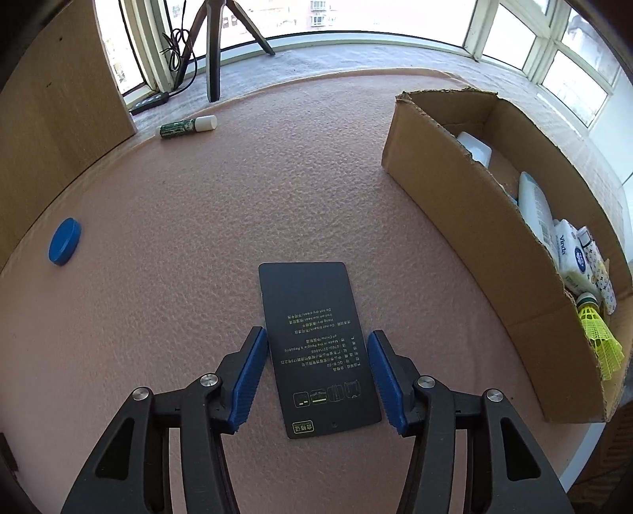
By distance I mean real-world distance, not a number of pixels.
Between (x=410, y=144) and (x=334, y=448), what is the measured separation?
18.0 centimetres

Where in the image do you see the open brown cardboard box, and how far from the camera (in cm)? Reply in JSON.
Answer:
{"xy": [455, 190], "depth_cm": 11.7}

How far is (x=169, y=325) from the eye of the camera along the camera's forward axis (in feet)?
0.409

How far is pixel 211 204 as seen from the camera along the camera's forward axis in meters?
0.159

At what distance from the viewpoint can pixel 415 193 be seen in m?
0.153

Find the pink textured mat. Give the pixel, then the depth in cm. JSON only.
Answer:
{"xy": [198, 222], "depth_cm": 15.3}

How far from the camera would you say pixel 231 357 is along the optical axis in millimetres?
92

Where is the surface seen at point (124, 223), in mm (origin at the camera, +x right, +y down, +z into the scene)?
(-162, -39, 154)

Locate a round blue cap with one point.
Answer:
(64, 241)

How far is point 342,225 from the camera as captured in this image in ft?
0.500

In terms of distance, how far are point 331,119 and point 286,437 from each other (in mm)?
251

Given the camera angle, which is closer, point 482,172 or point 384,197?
point 482,172

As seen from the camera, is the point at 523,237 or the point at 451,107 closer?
the point at 523,237

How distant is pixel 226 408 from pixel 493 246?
0.146m

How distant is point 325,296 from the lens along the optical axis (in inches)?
5.22

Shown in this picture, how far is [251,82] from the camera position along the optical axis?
0.814 feet

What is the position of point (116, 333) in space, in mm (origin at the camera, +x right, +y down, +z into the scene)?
(-137, 44, 120)

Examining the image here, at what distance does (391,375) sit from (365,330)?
0.046 meters

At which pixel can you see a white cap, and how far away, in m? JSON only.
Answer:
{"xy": [206, 123], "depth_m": 0.188}

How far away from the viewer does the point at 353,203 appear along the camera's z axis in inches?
6.29

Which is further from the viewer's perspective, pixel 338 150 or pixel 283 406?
pixel 338 150
